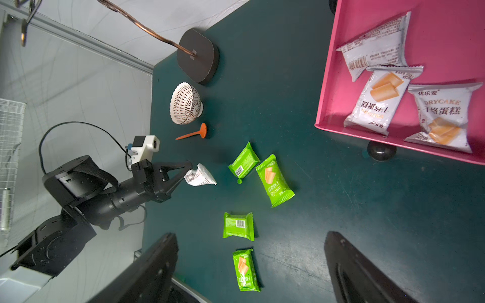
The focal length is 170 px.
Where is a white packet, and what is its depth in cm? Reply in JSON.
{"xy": [199, 177], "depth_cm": 37.9}
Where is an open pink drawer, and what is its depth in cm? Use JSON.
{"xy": [446, 29], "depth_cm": 18.5}
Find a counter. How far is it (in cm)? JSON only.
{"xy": [340, 209], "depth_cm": 27.8}
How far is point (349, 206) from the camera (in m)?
0.272
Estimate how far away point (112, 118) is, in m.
0.645
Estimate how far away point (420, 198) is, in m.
0.227
